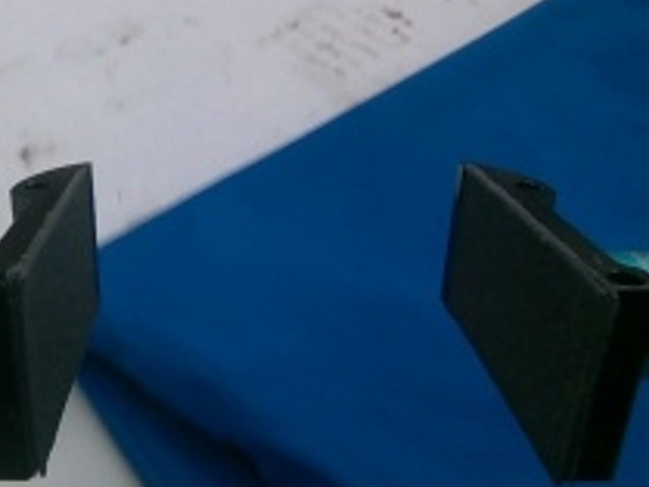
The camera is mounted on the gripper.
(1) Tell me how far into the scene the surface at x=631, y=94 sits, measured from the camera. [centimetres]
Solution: Looks like 30.4 centimetres.
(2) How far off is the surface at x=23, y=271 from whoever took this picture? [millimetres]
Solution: Its depth is about 74 millimetres.
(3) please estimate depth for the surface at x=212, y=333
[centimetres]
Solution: About 18.8 centimetres from the camera.
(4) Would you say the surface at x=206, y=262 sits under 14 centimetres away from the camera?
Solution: no
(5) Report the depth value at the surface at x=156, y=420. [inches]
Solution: 6.7 inches or so.
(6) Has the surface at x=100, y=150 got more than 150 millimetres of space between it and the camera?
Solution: yes
